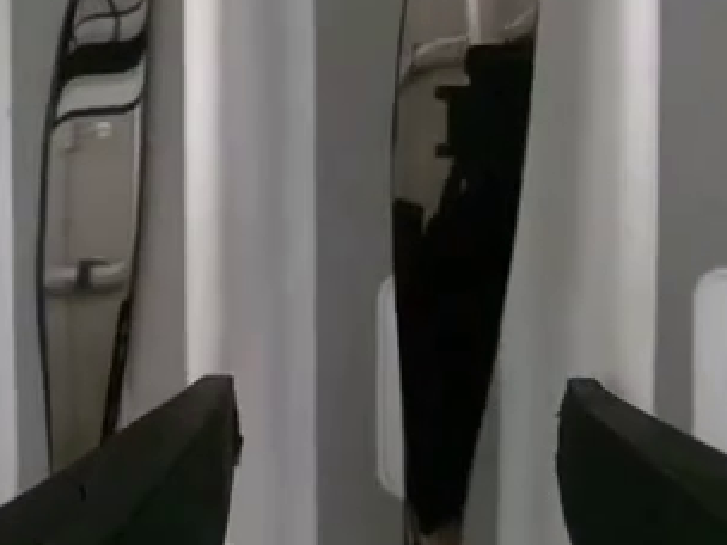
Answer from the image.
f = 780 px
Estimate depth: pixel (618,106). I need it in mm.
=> 107 millimetres
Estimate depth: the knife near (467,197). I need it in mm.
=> 119 millimetres
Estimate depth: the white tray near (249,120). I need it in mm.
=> 127 millimetres
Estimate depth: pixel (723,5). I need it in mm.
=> 141 millimetres
